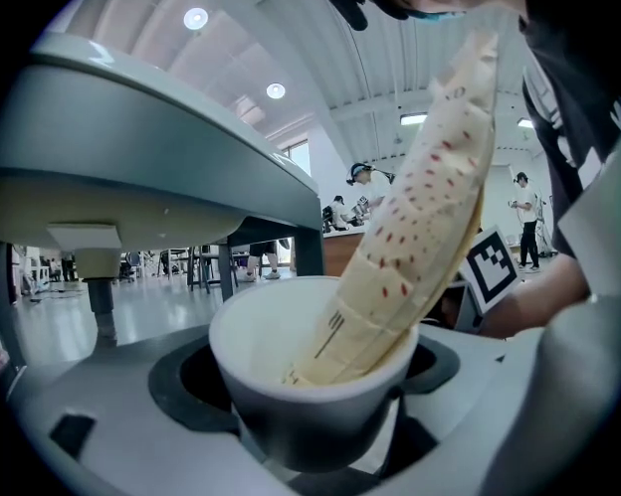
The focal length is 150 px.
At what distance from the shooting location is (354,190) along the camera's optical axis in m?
3.709

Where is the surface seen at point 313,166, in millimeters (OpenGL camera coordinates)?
(99, 2463, -4204)

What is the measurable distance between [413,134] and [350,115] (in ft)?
5.224

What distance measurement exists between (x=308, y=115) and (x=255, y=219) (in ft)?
17.530

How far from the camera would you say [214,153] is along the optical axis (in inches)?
4.49

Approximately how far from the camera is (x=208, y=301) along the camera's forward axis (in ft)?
3.612

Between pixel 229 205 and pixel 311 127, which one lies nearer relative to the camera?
pixel 229 205

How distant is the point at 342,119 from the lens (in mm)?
1898

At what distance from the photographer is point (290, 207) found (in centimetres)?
22.5

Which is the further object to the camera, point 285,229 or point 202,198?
point 285,229

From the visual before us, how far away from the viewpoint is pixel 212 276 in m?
2.230

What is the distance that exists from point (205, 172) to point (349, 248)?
0.931 metres

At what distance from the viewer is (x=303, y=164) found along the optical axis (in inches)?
188.56

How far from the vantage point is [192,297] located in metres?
1.214

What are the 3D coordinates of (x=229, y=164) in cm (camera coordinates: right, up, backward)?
(-8.2, 8.4, -13.0)

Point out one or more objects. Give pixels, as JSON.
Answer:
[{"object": "red-speckled packet", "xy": [413, 234]}, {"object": "cup", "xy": [295, 333]}]

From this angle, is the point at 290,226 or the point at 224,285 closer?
the point at 290,226

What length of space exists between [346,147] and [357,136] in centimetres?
31.2
